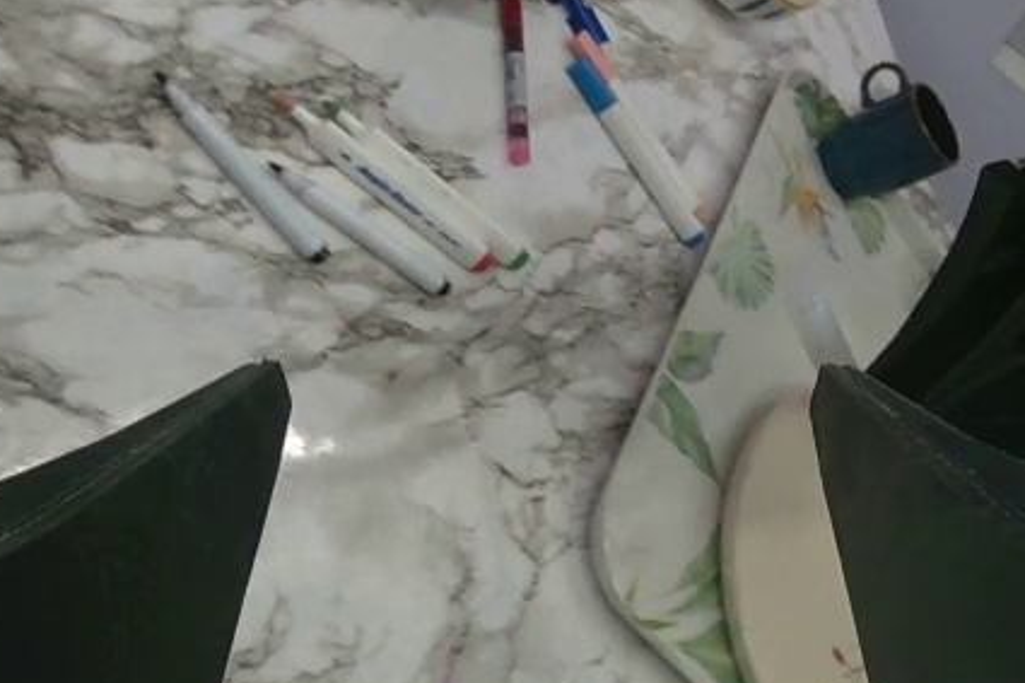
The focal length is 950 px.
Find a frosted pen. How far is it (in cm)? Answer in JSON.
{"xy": [589, 83], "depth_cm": 50.8}
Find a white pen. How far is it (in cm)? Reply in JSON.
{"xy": [288, 218], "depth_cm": 35.0}
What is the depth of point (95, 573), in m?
0.093
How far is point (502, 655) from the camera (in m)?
0.364
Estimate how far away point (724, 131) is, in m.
0.610
